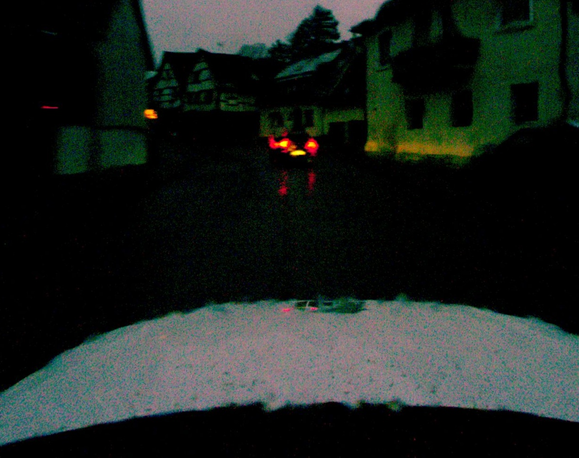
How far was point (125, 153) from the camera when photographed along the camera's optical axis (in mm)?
12881

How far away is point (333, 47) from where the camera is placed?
38.2 metres

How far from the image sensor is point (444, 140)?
16.5 metres

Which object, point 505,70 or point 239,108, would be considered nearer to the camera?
point 505,70

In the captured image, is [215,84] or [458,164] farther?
[215,84]

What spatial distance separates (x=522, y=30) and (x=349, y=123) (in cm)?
2006

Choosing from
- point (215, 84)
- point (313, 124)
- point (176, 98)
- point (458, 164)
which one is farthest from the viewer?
point (176, 98)

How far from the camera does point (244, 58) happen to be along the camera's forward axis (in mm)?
46792

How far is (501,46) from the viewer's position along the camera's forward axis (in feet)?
43.2

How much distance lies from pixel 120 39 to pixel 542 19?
11752mm

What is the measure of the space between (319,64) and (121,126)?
27110 millimetres

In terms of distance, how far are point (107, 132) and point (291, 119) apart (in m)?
28.2

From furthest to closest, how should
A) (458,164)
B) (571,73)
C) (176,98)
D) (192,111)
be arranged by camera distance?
1. (176,98)
2. (192,111)
3. (458,164)
4. (571,73)

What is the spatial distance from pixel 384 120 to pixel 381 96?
3.89ft

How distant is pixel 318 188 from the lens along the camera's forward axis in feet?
38.6

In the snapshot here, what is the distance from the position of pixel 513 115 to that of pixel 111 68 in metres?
11.8

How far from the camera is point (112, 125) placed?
11635mm

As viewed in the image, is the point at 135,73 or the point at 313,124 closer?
the point at 135,73

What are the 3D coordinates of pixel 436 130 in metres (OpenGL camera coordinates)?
(5.68, 3.64, -16.84)

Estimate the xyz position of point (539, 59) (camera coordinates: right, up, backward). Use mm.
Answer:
(7183, 4674, -11859)

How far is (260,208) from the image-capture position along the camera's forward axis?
8824 millimetres

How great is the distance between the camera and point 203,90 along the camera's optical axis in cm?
4368

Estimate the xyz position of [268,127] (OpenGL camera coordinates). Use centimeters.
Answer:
(-207, 931, -4194)
